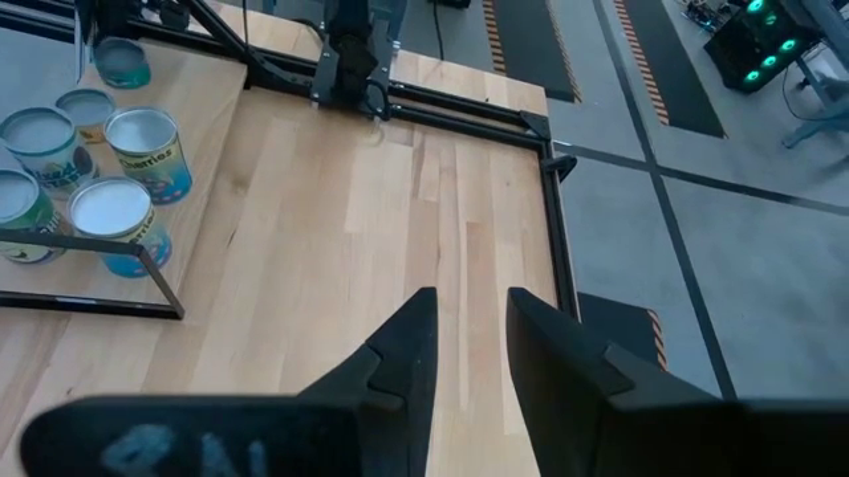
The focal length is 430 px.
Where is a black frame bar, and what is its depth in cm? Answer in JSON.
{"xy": [532, 139], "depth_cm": 81.5}
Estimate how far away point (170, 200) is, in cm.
52.5
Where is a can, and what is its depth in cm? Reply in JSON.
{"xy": [139, 127], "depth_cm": 46.3}
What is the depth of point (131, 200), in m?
0.419
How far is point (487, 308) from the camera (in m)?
0.625
